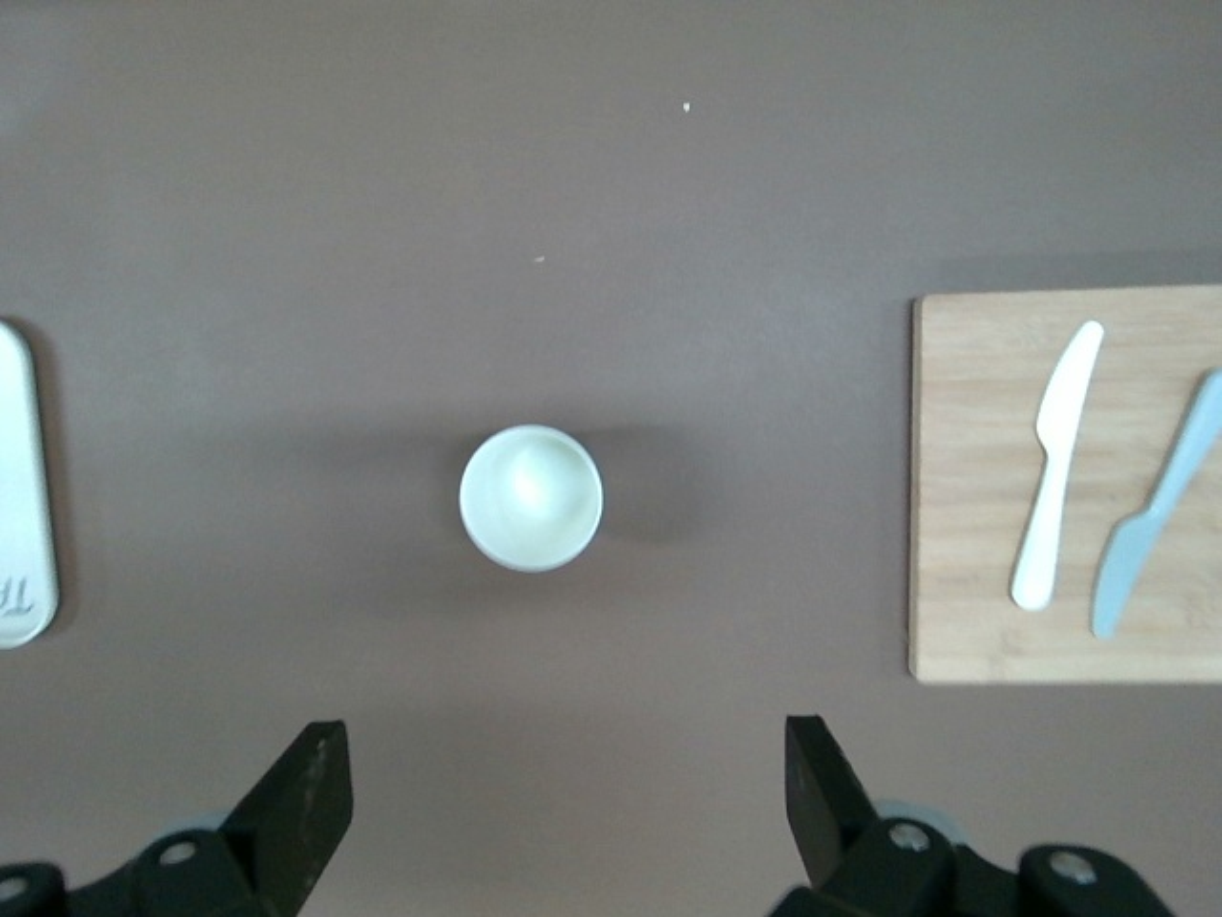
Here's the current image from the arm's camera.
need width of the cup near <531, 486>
7.5 centimetres
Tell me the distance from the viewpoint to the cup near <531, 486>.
41.2 centimetres
